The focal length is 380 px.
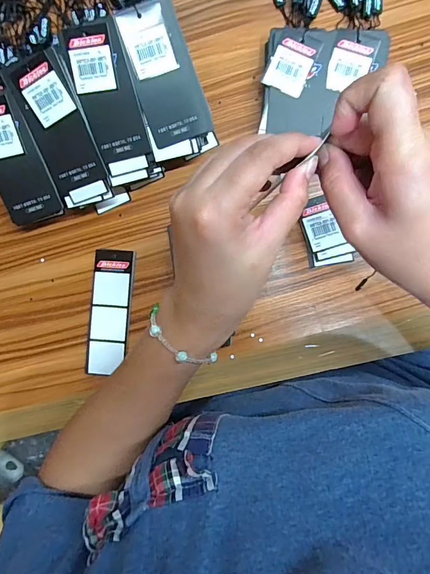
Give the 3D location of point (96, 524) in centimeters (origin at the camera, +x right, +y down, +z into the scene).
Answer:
(-6.6, 13.0, 21.1)

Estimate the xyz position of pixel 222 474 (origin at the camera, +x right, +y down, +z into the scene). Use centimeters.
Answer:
(0.4, 10.3, 21.2)

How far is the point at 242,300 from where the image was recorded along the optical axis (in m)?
0.221

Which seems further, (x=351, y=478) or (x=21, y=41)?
(x=21, y=41)

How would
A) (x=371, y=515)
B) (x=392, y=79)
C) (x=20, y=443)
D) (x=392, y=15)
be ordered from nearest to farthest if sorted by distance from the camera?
1. (x=392, y=79)
2. (x=371, y=515)
3. (x=392, y=15)
4. (x=20, y=443)

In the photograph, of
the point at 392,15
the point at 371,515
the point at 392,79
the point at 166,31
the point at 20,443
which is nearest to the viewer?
the point at 392,79

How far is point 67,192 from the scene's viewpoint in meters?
0.340

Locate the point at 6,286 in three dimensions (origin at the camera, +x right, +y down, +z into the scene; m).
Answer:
(-0.211, -0.001, 0.375)

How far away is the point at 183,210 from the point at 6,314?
0.274 meters

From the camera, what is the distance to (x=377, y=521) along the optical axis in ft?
0.621

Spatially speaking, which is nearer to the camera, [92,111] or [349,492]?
[349,492]

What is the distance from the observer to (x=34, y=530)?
0.251m

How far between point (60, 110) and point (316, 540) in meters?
0.346

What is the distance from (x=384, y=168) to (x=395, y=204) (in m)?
0.018

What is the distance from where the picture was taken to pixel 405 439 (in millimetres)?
218

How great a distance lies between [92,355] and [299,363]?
19.5cm

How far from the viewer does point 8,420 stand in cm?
37.9

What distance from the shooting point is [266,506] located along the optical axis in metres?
0.200

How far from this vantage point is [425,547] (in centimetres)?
17.5

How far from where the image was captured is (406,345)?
346mm

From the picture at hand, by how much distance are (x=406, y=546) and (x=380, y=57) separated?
35.6 centimetres

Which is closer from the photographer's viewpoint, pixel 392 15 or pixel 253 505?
pixel 253 505

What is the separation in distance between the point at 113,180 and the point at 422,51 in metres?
0.310
